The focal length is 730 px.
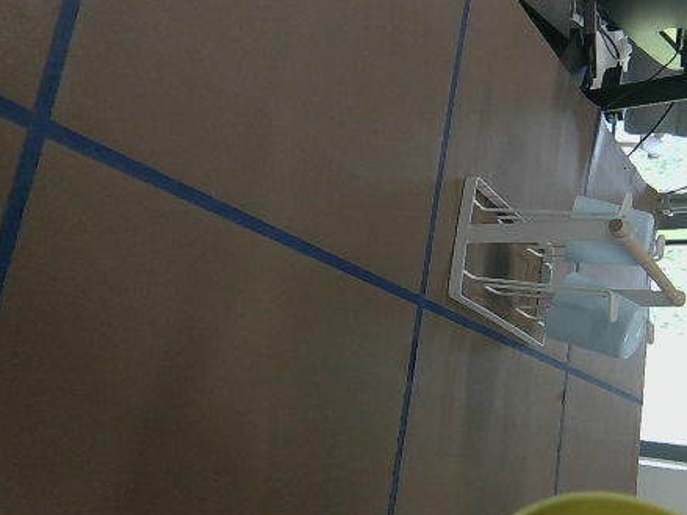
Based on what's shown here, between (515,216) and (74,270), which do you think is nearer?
(74,270)

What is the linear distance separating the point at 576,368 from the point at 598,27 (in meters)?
0.662

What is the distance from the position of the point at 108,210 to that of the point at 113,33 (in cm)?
10.2

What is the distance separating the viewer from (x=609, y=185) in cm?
114.8

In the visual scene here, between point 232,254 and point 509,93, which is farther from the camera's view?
point 509,93

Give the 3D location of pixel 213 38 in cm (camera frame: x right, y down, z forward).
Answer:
(-8.5, -14.4, 49.1)

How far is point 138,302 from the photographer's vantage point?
0.441 meters

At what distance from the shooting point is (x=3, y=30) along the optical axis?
381 millimetres

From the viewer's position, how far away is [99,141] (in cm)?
42.3

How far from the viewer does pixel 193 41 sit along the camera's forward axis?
477mm

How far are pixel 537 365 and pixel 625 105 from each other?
537mm

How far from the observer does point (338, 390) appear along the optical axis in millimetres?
590

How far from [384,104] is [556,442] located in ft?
1.823

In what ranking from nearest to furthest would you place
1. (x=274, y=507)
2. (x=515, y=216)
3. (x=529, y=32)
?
1. (x=274, y=507)
2. (x=515, y=216)
3. (x=529, y=32)

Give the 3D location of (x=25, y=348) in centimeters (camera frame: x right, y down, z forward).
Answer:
(-16.3, 4.7, 38.7)

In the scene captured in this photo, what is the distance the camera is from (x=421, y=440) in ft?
2.266

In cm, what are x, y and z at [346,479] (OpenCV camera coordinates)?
(0.3, 18.3, 59.7)

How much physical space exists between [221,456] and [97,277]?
0.495 feet

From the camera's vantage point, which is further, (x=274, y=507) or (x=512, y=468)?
(x=512, y=468)

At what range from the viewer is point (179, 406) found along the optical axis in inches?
18.22

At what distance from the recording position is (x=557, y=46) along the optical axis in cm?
111.2

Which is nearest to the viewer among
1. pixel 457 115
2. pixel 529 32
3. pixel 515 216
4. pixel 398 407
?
pixel 398 407

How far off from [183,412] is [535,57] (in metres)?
0.665
